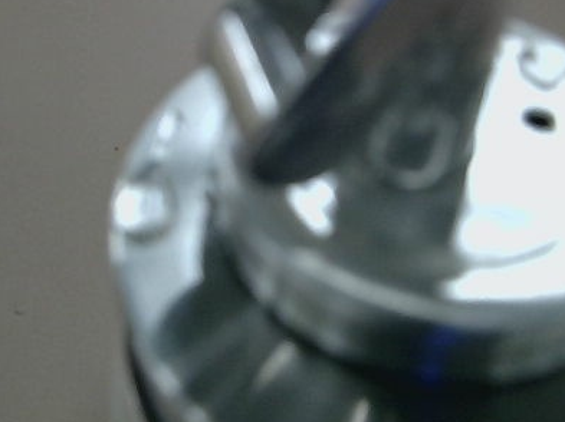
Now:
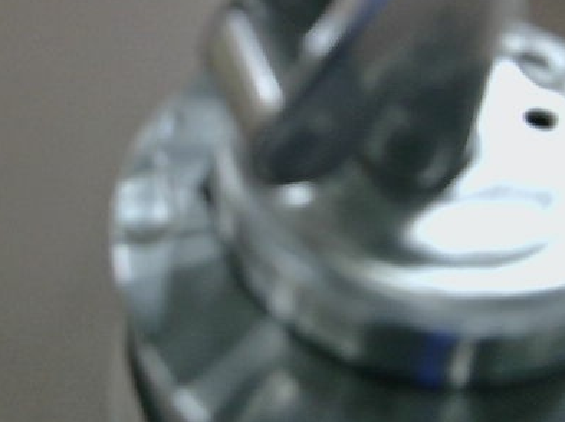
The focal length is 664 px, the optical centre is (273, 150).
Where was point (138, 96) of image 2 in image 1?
[53, 60]
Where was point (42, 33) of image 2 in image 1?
out of view
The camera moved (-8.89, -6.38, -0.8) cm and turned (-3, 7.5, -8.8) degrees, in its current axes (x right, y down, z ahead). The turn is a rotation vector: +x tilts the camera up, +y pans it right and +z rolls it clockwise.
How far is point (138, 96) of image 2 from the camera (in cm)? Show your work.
Same point in image 1: (53, 60)
Lens distortion: small
Corrected for the turn = (53, 60) rotated by (3, -7.5, 8.8) degrees = (-30, -23)
Shift in x = -30 - 138 = -168 px
Pixels from centre = -30 - 273 = -303 px
Depth = (focal length · move right - pixels from centre · move ahead) / shift = (664 · (-8.89) - (-303) · (-0.8)) / (-168) = (-5902.96 - 242.4) / (-168) = -6145.36 / (-168) = 36.6 cm
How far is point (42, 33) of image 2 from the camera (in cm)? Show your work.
Same point in image 1: out of view, so can't triangulate
Estimated depth ≈ 38.1 cm
